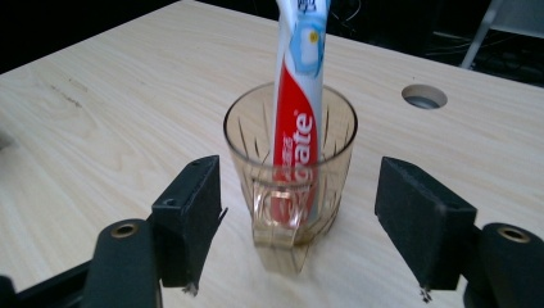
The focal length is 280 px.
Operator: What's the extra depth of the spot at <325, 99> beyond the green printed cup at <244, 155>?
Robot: I can't see the green printed cup here.
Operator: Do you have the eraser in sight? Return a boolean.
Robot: false
Operator: Is the cup at <339, 167> farther from the camera than the spot at <114, 234>, or is it the other way around?
Robot: The cup at <339, 167>.
